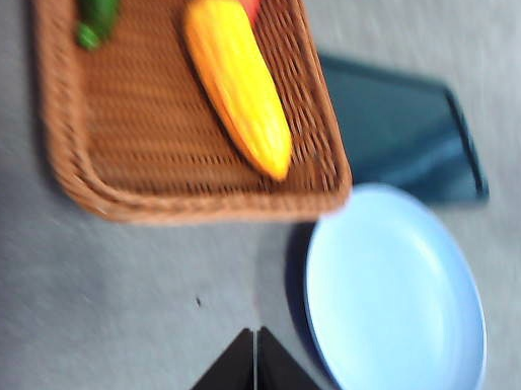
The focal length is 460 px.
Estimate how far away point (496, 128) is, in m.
0.618
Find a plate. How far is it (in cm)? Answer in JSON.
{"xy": [395, 310], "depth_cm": 39.9}
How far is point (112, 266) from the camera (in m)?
0.283
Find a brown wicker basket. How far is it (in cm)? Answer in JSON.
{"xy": [128, 179], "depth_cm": 29.5}
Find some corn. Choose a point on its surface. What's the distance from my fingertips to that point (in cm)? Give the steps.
Where the fingertips would meet: at (259, 340), depth ≈ 12.3 cm
Corn: at (239, 82), depth ≈ 32.0 cm
Forward = object depth − fingertip depth = 32.0 − 12.3 = 19.7 cm
Right of the fingertips ≈ -1.2 cm
Down from the fingertips ≈ -13.2 cm
Total distance = √(forward² + right² + down²) = √(19.7² + (-1.2)² + (-13.2)²) = 23.7 cm
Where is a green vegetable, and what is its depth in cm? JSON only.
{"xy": [97, 10], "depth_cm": 28.9}
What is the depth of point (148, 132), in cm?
31.6
